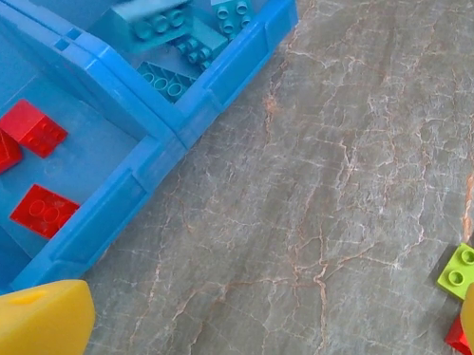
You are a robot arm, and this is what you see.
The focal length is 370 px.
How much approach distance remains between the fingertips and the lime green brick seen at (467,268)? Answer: 112 mm
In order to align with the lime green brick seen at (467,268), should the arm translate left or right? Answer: Right
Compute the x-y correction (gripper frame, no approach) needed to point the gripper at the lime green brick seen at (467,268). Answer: Right by 120 mm / down by 90 mm
